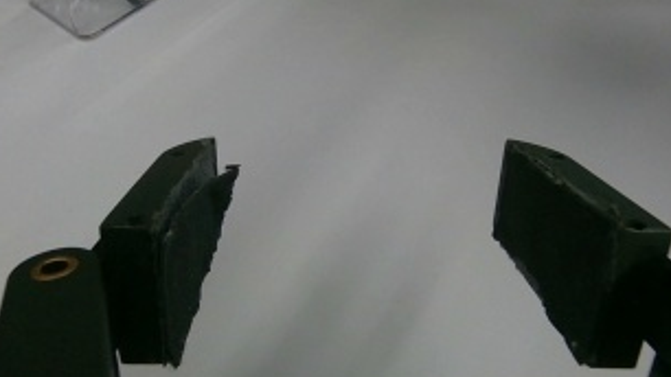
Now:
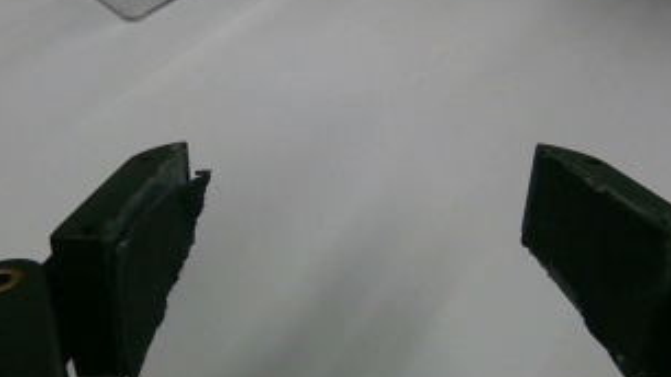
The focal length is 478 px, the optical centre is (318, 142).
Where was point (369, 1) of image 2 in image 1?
[329, 5]
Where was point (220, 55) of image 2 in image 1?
[179, 69]
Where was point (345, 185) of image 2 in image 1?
[310, 193]
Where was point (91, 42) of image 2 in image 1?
[45, 63]
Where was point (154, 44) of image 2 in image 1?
[111, 62]
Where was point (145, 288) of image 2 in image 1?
on the gripper
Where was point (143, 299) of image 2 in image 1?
on the gripper
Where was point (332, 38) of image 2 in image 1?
[292, 45]
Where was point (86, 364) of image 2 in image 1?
on the gripper
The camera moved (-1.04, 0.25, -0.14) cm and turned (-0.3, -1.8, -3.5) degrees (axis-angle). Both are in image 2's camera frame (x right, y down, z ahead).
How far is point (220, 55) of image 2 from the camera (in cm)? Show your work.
In image 1: (179, 69)
Lens distortion: small
Without the rotation = (179, 69) rotated by (0.3, 1.8, 3.5) degrees = (200, 59)
Parallax in x = 200 − 220 = -20 px
Pixels from centre = 200 − 318 = -118 px
Depth = (focal length × move right − pixels from centre × move ahead) / parallax = (478 × (-1.04) − (-118) × (-0.14)) / (-20) = (-497.12 − 16.52) / (-20) = -513.64 / (-20) = 25.7 cm
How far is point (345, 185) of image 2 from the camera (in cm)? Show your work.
In image 1: (310, 193)
Lens distortion: small
Without the rotation = (310, 193) rotated by (0.3, 1.8, 3.5) degrees = (322, 190)
Parallax in x = 322 − 345 = -23 px
Pixels from centre = 322 − 318 = 4 px
Depth = (focal length × move right − pixels from centre × move ahead) / parallax = (478 × (-1.04) − 4 × (-0.14)) / (-23) = (-497.12 − (-0.56)) / (-23) = -496.56 / (-23) = 21.6 cm
